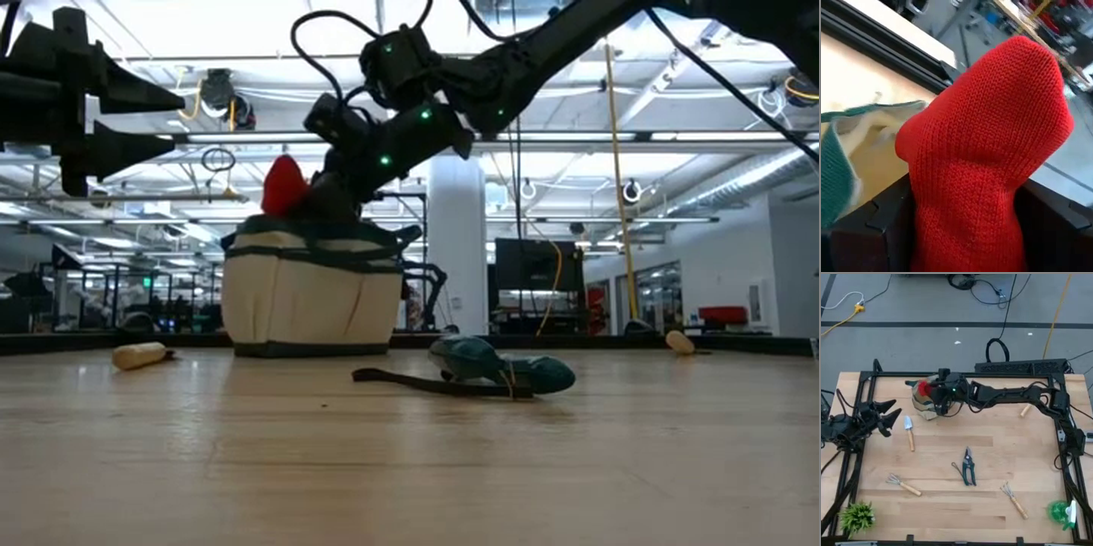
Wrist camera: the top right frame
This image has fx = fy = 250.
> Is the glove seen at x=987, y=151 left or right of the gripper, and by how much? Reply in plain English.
From here, 0.5 cm right.
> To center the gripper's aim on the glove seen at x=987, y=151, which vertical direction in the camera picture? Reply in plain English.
Up, in its own frame.
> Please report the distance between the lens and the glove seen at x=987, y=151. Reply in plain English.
Close to 7.5 cm.
